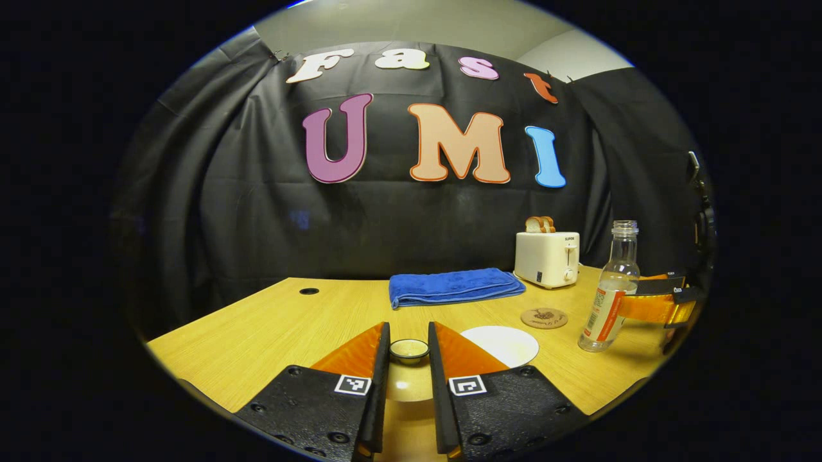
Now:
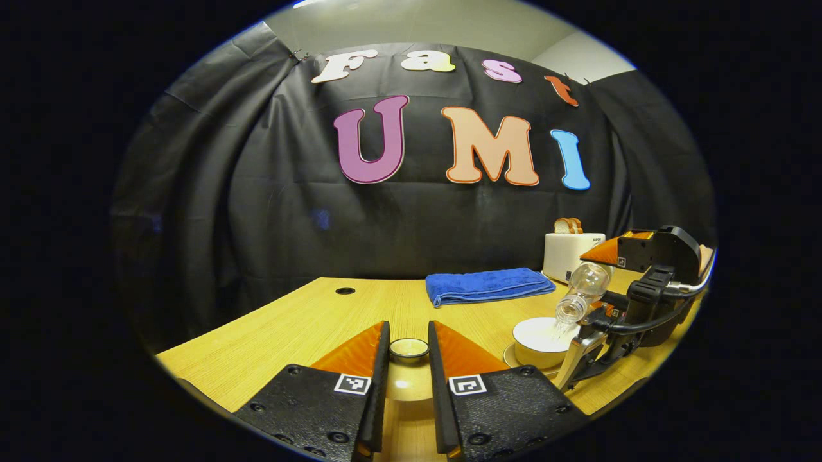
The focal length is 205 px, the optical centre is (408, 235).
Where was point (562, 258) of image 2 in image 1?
[533, 258]
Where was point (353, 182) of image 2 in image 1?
[319, 182]
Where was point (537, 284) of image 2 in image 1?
[504, 286]
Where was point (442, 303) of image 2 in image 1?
[400, 305]
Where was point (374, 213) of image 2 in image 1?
[339, 212]
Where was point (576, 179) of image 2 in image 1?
[550, 177]
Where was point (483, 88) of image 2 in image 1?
[456, 85]
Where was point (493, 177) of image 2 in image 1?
[460, 174]
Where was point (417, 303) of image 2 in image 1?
[376, 304]
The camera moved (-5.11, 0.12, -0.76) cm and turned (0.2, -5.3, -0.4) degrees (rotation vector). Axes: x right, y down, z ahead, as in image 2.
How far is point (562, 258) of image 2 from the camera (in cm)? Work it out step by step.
Match in image 1: (533, 258)
Lens distortion: too large to triangulate
Estimated depth ≈ 46.3 cm
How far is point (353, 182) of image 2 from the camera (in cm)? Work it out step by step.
Match in image 1: (319, 182)
Lens distortion: too large to triangulate
Estimated depth ≈ 61.6 cm
